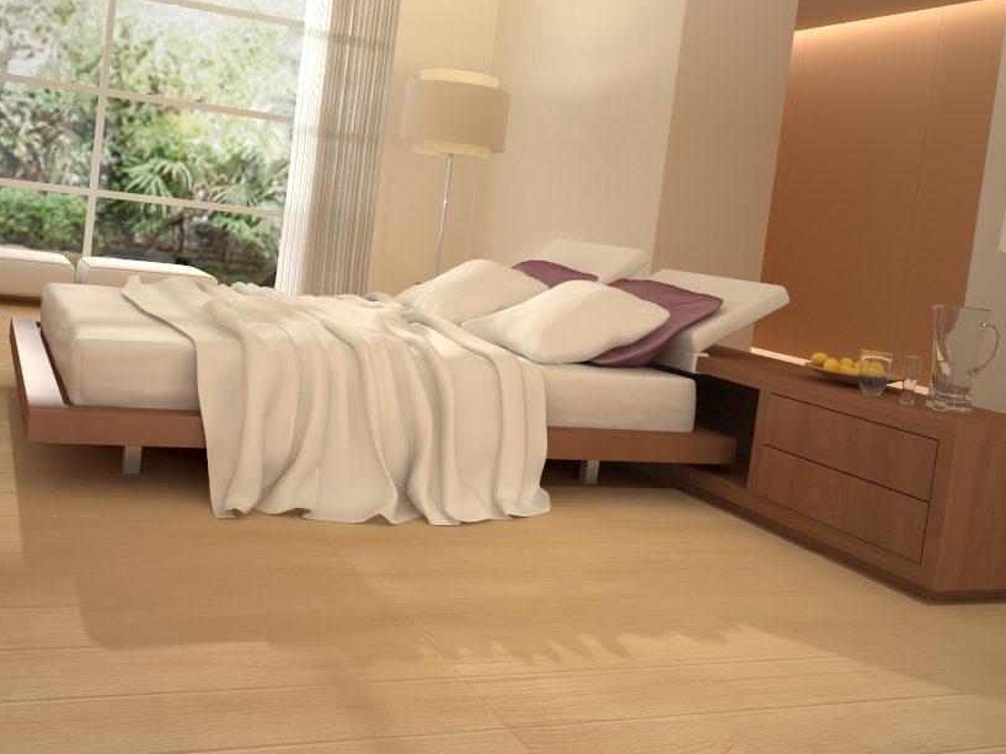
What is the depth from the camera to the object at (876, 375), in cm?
360.9
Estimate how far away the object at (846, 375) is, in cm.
386.3
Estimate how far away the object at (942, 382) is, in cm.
339.8
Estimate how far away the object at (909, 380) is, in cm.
346.3
